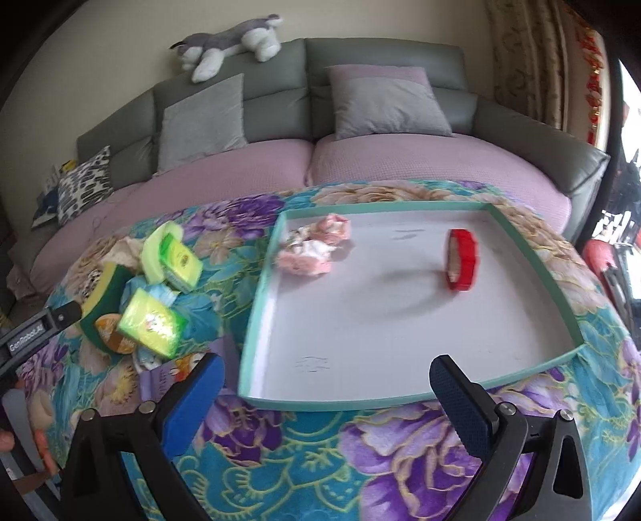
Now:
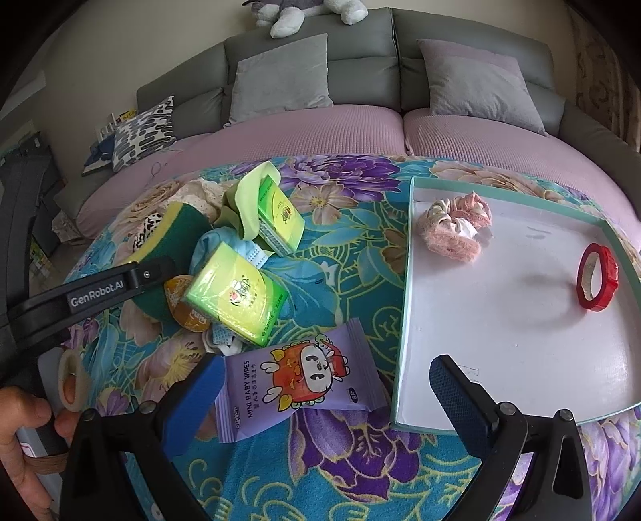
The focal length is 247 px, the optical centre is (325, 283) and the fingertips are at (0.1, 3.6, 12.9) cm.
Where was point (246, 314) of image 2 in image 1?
[158, 337]
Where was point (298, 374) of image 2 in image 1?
[188, 372]
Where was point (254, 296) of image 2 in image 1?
[162, 324]
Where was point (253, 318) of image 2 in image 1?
[163, 340]
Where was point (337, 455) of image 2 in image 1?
[223, 431]
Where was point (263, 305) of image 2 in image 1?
[169, 330]
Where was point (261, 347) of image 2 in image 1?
[170, 359]
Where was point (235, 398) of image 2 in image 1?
[154, 396]
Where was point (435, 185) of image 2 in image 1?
[303, 214]
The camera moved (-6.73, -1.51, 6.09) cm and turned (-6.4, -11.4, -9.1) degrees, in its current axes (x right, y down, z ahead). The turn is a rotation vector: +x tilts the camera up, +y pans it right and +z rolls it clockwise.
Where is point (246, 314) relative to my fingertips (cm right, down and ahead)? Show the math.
Same point in image 1: (158, 337)
Lens distortion: too large to triangulate
Estimated depth ≈ 15.4 cm
Right of the camera ≈ -5.1 cm
Down from the camera ≈ 2.0 cm
Offset = (right, down, depth) − fingertips = (-5.1, 2.0, 15.4) − (0.1, 3.6, 12.9) = (-5.2, -1.6, 2.5) cm
Is that point where the fingertips would close? no
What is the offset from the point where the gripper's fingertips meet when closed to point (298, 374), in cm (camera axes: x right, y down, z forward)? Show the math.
Same point in image 1: (188, 372)
Lens distortion: too large to triangulate
Estimated depth ≈ 13.1 cm
Right of the camera ≈ -1.5 cm
Down from the camera ≈ 5.1 cm
Offset = (right, down, depth) − fingertips = (-1.5, 5.1, 13.1) − (0.1, 3.6, 12.9) = (-1.6, 1.5, 0.2) cm
Is that point where the fingertips would close? maybe
